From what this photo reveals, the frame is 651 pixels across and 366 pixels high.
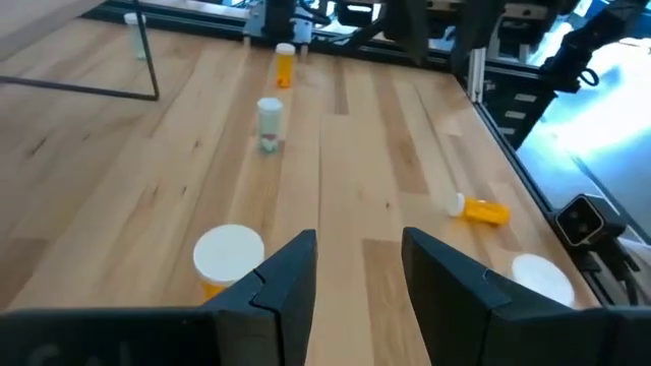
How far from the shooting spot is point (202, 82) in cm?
49.5

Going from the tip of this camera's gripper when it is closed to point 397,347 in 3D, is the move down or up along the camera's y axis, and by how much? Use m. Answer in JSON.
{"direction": "down", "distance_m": 0.108}

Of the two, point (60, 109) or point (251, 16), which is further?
point (251, 16)

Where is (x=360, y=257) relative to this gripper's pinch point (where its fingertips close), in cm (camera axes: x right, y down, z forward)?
(2.0, 4.9, 20.5)

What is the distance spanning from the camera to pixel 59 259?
0.867ft

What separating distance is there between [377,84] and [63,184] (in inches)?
18.68

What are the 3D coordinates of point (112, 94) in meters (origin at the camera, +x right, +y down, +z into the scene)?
(-0.289, -0.123, 0.436)

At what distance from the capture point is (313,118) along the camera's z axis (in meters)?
0.476

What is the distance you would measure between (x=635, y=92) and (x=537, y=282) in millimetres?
4385

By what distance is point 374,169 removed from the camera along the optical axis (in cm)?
41.4

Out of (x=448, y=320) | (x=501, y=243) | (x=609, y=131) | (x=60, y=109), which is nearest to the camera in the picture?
(x=448, y=320)

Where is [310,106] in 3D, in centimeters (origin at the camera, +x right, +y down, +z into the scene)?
(-2.7, -12.1, 49.8)

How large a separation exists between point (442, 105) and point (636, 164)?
2.622m

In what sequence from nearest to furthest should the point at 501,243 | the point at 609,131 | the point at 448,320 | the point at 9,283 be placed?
the point at 448,320 < the point at 9,283 < the point at 501,243 < the point at 609,131

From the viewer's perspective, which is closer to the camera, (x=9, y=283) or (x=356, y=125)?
(x=9, y=283)

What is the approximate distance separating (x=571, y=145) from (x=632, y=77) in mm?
1973

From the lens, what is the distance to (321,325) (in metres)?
0.261

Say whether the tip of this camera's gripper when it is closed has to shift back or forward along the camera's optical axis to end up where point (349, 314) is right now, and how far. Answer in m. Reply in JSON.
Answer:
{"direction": "forward", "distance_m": 0.163}

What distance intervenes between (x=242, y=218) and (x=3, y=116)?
1.014 ft

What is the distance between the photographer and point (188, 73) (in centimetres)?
50.8

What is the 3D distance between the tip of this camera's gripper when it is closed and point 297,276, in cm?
4.1

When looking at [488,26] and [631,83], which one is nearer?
[488,26]

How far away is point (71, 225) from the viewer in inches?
11.34

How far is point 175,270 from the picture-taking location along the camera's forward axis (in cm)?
27.4

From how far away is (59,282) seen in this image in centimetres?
25.1

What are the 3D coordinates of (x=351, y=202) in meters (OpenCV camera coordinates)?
(0.025, 0.018, 0.364)

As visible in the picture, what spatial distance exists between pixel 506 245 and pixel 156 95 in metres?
0.474
